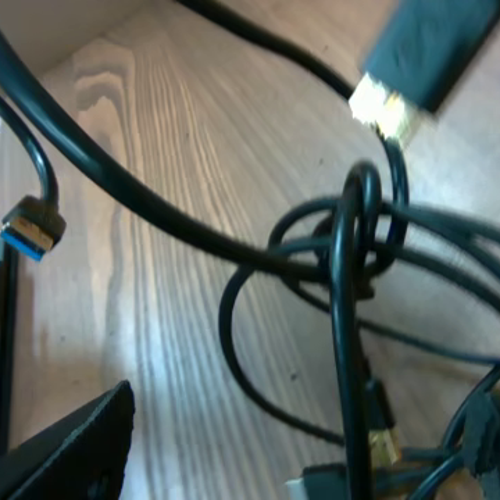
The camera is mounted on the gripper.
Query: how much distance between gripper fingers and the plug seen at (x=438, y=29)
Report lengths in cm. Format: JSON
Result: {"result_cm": 7.6}
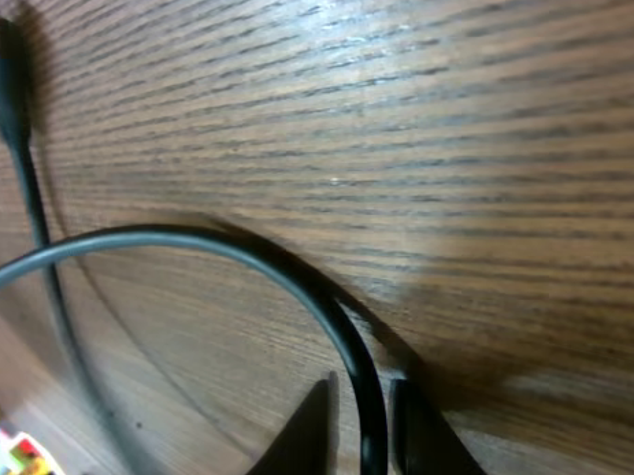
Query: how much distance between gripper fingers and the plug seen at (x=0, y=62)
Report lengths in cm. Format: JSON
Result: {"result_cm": 13.7}
